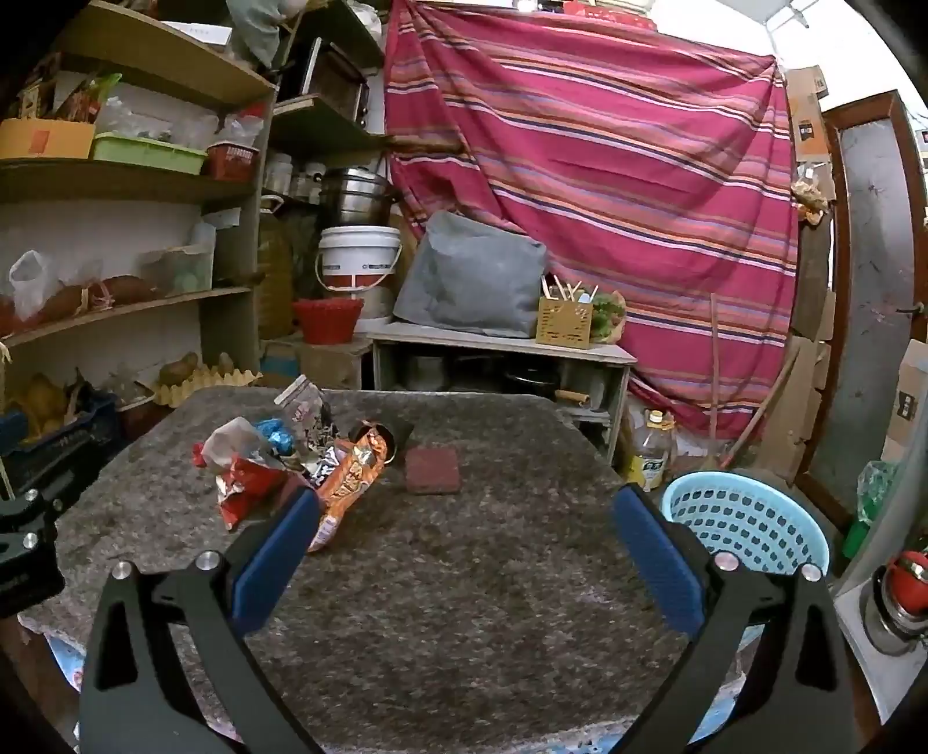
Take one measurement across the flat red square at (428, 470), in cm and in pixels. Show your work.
Real size ≈ 6.4 cm
Edges: (404, 471), (458, 469)
Size in pixels = √((458 − 404)² + (471 − 469)²) = 54 px
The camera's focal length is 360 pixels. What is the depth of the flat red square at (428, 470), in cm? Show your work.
Depth = focal length × real size ÷ size in pixels = 360 × 6.4 ÷ 54 = 42.7 cm
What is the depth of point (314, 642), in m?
0.183
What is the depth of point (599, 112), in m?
0.986
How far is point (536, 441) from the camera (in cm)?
51.3
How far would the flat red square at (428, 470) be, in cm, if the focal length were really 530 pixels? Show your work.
Depth = focal length × real size ÷ size in pixels = 530 × 6.4 ÷ 54 = 62.8 cm
